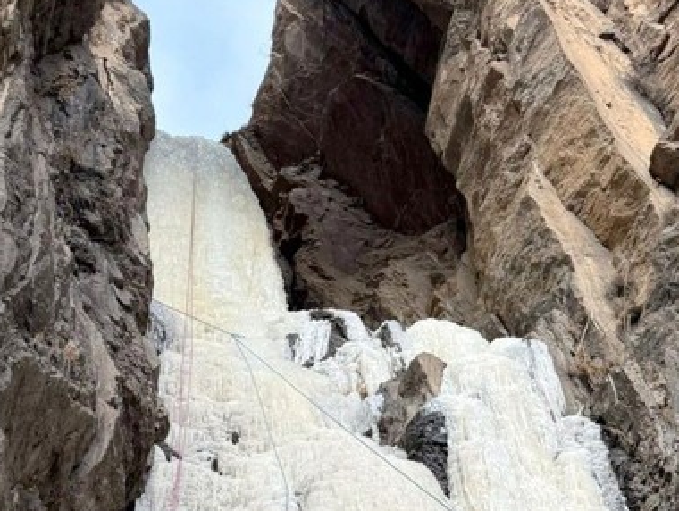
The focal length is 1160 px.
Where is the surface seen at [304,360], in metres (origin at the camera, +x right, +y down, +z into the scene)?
(-0.39, 1.18, 13.01)

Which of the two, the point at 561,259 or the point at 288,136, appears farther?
the point at 288,136

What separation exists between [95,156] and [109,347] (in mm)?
2845

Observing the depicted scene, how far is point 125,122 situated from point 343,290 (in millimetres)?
5311

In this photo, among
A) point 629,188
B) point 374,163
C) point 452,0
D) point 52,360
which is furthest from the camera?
point 374,163

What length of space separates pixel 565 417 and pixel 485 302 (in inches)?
115

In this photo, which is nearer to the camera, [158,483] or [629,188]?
[158,483]

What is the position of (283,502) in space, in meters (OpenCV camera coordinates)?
(-0.45, 1.99, 9.22)

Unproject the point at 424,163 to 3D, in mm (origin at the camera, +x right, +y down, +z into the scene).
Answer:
(1319, -1431, 18713)

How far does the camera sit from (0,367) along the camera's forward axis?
6.15 meters

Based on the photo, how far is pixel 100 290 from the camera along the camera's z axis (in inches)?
370

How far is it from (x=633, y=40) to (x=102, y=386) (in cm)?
814

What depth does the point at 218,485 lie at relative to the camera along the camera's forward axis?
9.49m

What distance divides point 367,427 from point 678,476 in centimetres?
305

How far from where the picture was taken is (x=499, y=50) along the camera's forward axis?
1449cm

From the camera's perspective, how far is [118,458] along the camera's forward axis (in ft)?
25.6

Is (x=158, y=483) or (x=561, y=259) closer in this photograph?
(x=158, y=483)

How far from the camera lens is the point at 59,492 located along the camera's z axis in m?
6.97

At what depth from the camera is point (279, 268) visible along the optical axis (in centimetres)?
1742

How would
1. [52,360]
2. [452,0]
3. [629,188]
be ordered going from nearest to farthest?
[52,360] < [629,188] < [452,0]

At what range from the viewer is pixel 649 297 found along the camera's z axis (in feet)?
36.3

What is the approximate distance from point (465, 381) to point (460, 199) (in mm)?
6208

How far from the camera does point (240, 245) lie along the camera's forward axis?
17.5 m
